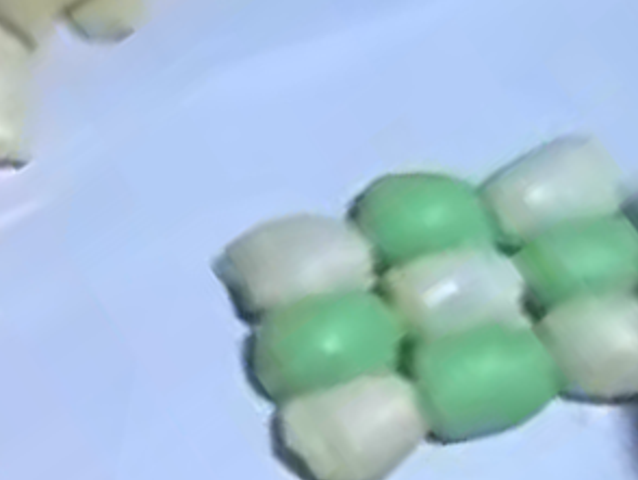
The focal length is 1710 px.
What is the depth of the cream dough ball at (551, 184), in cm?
54.0
